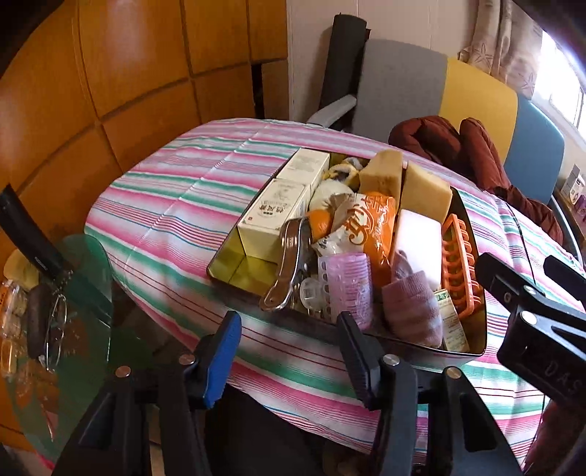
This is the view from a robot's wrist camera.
Give me the range from the camera to the spot at pixel 162,275.
From where the picture was taken, the spot at pixel 162,275 is about 24.6 cm away.

Tell me which of the spot at pixel 465,233 and the spot at pixel 423,340 is more distant from the lens.
Measured from the camera, the farther of the spot at pixel 465,233 and the spot at pixel 423,340 is the spot at pixel 465,233.

How far back from the lens is the spot at pixel 178,403?
Looking through the camera, the spot at pixel 178,403 is about 5.1 cm away.

How far does the spot at pixel 339,298 lie from the point of view of this shot?
The estimated depth of the spot at pixel 339,298 from the camera is 17.2 cm.

